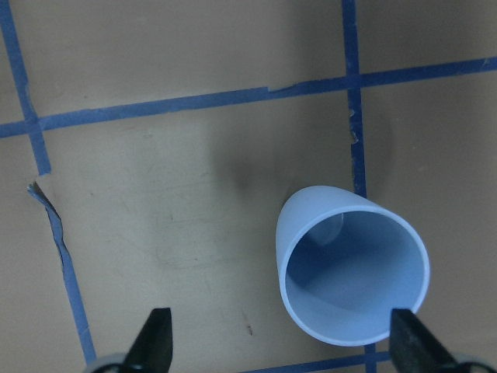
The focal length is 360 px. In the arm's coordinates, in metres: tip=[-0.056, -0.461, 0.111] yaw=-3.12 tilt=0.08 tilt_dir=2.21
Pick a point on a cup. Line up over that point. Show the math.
Cup: at (352, 259)
Where the gripper would land: (259, 230)
Error right in the picture ≈ 0.066 m
Error up in the picture ≈ -0.014 m
Picture right, in the arm's axes = (cos(yaw), sin(yaw)) = (cos(-3.12), sin(-3.12)) = (-1.000, -0.022)
Picture up, in the arm's axes = (-sin(yaw), cos(yaw)) = (0.022, -1.000)
Move = error right · picture right + error up · picture up = 0.066 · (-1.000, -0.022) + (-0.014) · (0.022, -1.000) = (-0.066, 0.013) m
New position = tip + move = (-0.056, -0.461) + (-0.066, 0.013) = (-0.122, -0.448) m
Distance to move = √((-0.066)² + 0.013²) = 0.067 m
Lined up already (within 0.02 m)? 0.067 ≥ 0.02, so no
